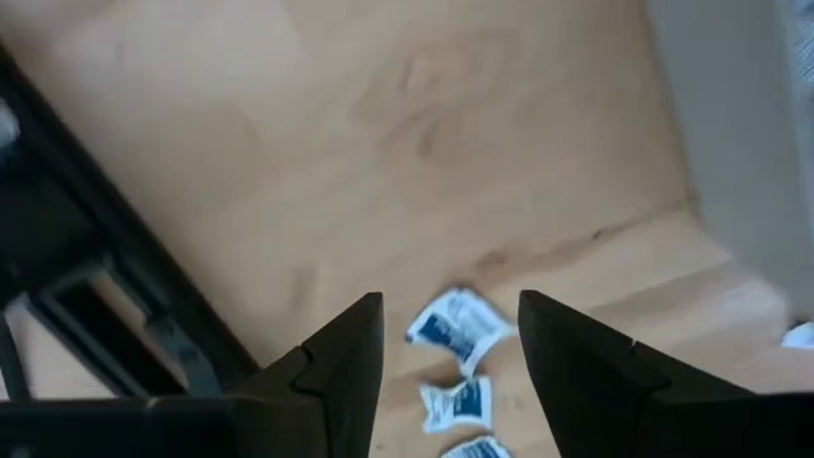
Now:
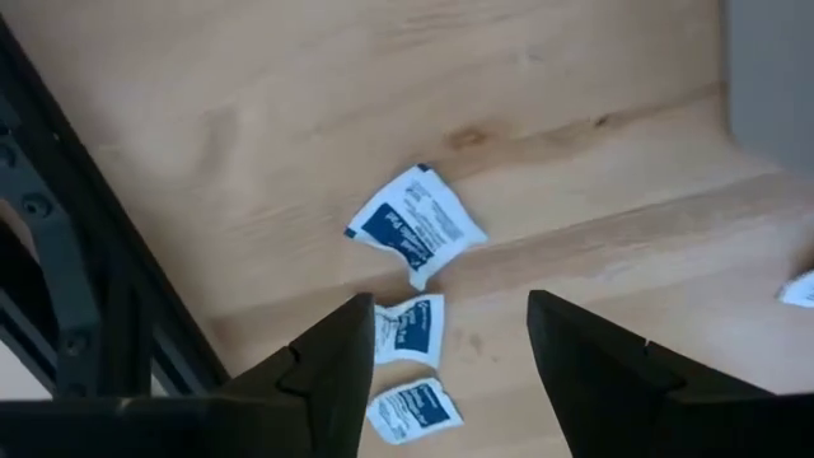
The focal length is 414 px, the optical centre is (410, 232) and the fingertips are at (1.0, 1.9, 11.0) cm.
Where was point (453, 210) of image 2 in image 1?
[486, 313]
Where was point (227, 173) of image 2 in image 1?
[310, 308]
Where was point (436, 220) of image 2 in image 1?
[474, 322]
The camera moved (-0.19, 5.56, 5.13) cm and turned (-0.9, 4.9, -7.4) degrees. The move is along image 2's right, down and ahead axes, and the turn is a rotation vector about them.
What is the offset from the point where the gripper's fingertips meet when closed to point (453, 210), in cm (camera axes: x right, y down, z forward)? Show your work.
Match in image 1: (486, 313)
Lens distortion: small
Corrected for the turn = (486, 313) rotated by (0.9, -4.9, 7.4) degrees = (439, 312)
Shift in y = 312 − 210 = 102 px
Pixels from centre = 312 − 232 = 80 px
Depth = (focal length × move down − pixels from centre × move ahead) ÷ shift = (414 × 5.56 − 80 × 5.13) ÷ 102 = (2301.84 − 410.4) ÷ 102 = 1891.44 ÷ 102 = 18.5 cm
Right of the camera = (x − centre x) × depth ÷ focal length = (453 − 410) × 18.5 ÷ 414 = 1.9 cm
Down from the camera = (y − centre y) × depth ÷ focal length = (210 − 232) × 18.5 ÷ 414 = -1.0 cm
From the fingertips = (right, down, depth) − fingertips = (1.9, -1.0, 18.5) − (1.0, 1.9, 11.0) = (0.9, -2.9, 7.5) cm
Between the fingers? no
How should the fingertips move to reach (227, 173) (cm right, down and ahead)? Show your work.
Match in image 1: (310, 308)
Lens distortion: small
Corrected for the turn = (310, 308) rotated by (0.9, -4.9, 7.4) degrees = (263, 287)
Shift in y = 287 − 173 = 114 px
Pixels from centre = 287 − 232 = 55 px
Depth = (focal length × move down − pixels from centre × move ahead) ÷ shift = (414 × 5.56 − 55 × 5.13) ÷ 114 = (2301.84 − 282.15) ÷ 114 = 2019.69 ÷ 114 = 17.7 cm
Right of the camera = (x − centre x) × depth ÷ focal length = (227 − 410) × 17.7 ÷ 414 = -7.8 cm
Down from the camera = (y − centre y) × depth ÷ focal length = (173 − 232) × 17.7 ÷ 414 = -2.5 cm
From the fingertips = (right, down, depth) − fingertips = (-7.8, -2.5, 17.7) − (1.0, 1.9, 11.0) = (-8.8, -4.4, 6.7) cm
Between the fingers? no
